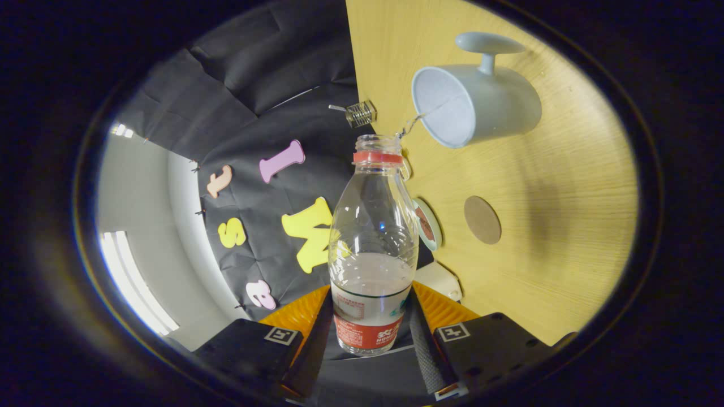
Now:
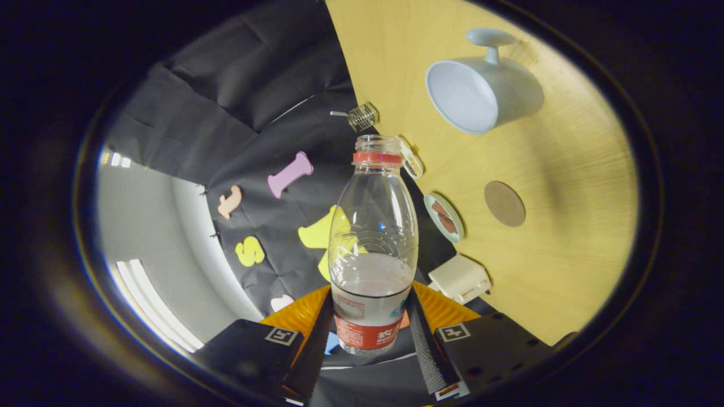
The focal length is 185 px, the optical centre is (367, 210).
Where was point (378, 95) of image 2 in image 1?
[379, 93]
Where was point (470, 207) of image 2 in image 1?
[449, 217]
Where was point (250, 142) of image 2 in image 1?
[249, 125]
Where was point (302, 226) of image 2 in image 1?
[286, 213]
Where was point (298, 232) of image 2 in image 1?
[281, 219]
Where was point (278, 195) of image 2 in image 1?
[267, 180]
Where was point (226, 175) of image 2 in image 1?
[220, 154]
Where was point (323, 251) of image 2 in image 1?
[304, 241]
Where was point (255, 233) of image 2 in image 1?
[240, 215]
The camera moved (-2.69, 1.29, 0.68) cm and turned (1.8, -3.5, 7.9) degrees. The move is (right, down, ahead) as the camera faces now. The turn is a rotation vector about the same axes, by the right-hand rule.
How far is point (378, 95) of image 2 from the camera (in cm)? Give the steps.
In image 1: (379, 93)
Lens distortion: too large to triangulate
Depth ~ 51.5 cm
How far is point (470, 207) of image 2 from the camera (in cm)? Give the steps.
In image 1: (449, 217)
Lens distortion: too large to triangulate
Depth ~ 46.9 cm
